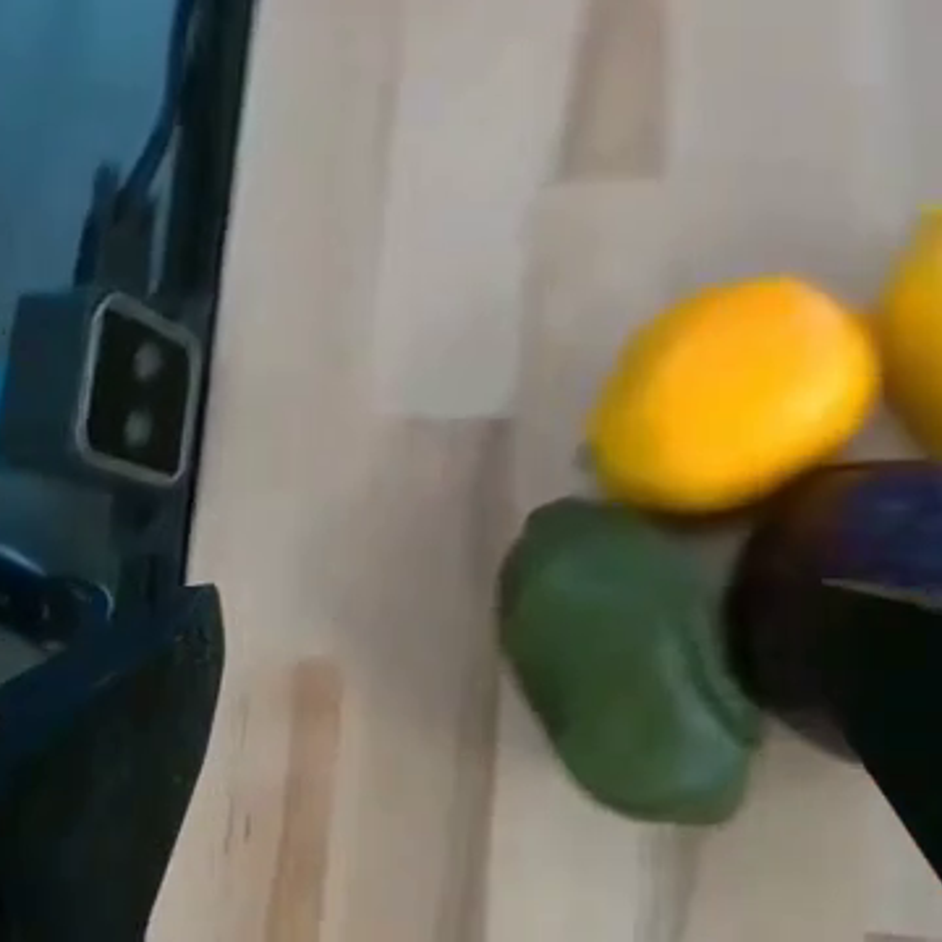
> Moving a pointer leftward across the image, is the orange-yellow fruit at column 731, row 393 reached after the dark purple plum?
yes
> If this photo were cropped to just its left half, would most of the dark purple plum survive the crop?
no
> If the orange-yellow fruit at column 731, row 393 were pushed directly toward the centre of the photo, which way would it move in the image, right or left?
left
